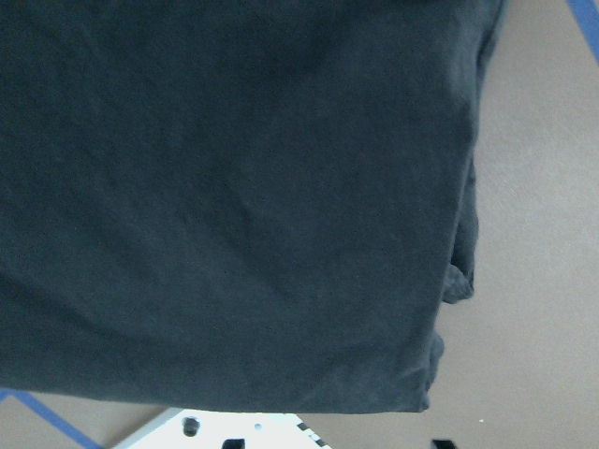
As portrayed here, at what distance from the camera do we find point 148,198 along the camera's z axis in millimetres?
206

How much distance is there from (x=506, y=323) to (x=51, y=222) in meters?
0.26

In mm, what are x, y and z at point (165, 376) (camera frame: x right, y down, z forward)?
(-75, 85, 239)

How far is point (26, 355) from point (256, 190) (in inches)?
6.04

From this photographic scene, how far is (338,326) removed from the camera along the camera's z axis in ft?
0.76

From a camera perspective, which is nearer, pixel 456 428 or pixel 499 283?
pixel 499 283

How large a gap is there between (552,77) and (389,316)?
14.6 centimetres

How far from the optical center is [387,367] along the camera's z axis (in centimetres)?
24.4

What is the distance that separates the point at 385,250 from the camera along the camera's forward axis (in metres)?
0.22

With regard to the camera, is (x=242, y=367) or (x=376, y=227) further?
(x=242, y=367)

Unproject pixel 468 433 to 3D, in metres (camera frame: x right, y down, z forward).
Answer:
(0.125, 0.156, 0.321)

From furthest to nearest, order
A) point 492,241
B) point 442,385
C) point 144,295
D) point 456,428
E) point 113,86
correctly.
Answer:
point 456,428 → point 442,385 → point 492,241 → point 144,295 → point 113,86

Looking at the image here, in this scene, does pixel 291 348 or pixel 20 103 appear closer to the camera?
pixel 20 103

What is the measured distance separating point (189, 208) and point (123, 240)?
0.125 ft

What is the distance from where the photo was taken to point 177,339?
0.24m

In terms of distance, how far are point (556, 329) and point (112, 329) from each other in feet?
0.85

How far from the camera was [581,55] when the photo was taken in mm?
211

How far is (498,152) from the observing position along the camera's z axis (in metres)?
0.23

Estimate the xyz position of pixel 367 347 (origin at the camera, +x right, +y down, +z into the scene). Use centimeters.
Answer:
(3.7, 6.9, 24.0)

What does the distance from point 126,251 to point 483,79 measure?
19.5 centimetres

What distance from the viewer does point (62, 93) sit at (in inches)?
7.62

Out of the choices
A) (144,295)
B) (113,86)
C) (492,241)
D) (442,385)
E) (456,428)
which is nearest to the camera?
(113,86)

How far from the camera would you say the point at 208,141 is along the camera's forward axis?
0.654 feet
